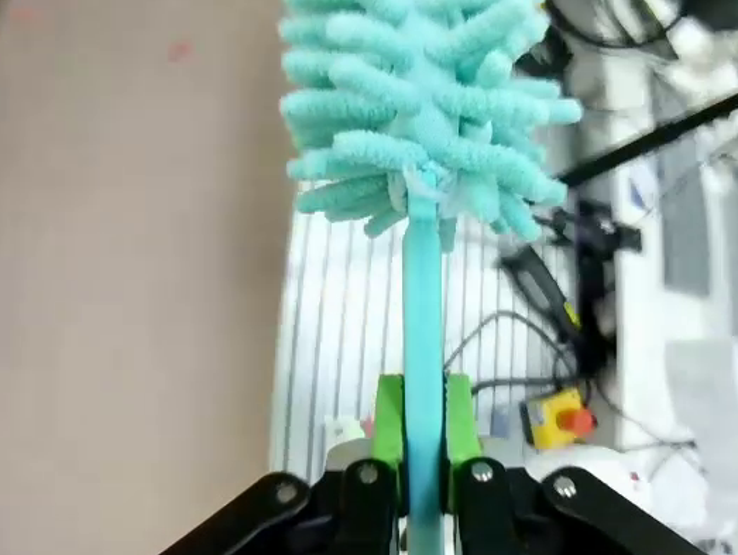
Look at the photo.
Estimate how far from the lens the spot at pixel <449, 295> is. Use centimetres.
72.2

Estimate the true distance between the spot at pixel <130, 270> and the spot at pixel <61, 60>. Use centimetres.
24.3

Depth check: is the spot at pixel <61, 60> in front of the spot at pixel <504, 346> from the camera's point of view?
Yes.

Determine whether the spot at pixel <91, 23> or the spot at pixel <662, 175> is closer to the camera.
spot at pixel <91, 23>

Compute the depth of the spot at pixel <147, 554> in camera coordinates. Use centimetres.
40.1

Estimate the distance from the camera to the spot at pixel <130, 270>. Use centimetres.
44.1

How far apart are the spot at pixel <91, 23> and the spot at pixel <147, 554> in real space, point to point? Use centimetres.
54.3

